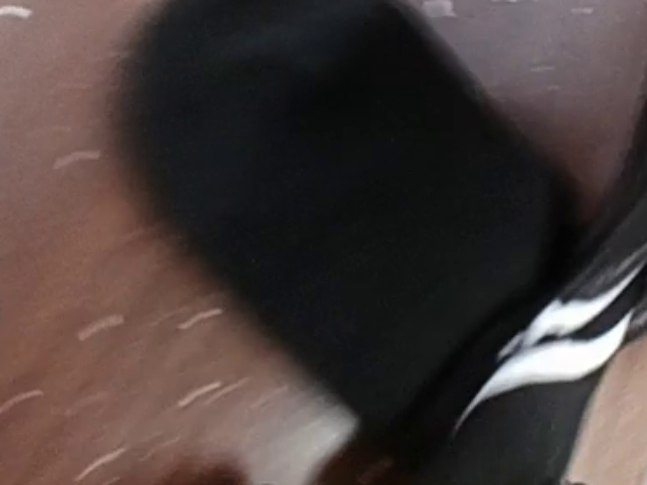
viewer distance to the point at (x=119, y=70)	130 millimetres
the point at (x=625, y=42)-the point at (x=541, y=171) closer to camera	The point at (x=541, y=171)
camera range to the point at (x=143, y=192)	124 millimetres
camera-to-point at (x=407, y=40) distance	149 millimetres
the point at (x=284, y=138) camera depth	133 millimetres
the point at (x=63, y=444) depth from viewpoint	105 millimetres
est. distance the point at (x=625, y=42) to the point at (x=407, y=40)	87 millimetres
